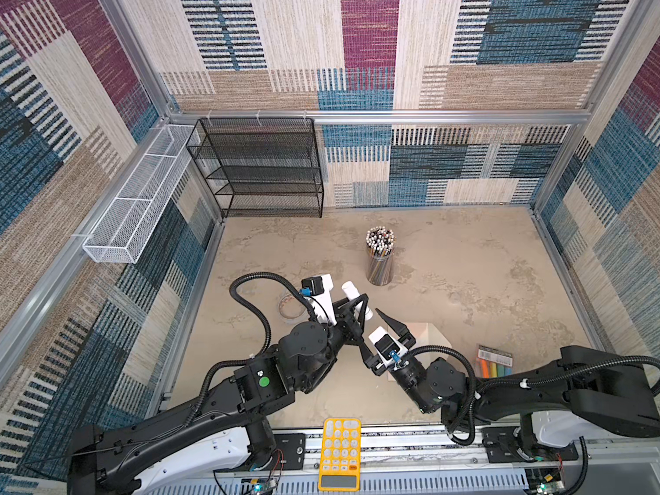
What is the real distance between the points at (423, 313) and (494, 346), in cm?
20.6
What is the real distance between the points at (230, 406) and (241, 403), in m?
0.01
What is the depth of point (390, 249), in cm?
90.0
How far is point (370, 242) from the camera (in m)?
0.90
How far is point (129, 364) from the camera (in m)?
0.80
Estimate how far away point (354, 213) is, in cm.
124.4
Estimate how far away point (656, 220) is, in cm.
75.4
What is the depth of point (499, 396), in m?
0.54
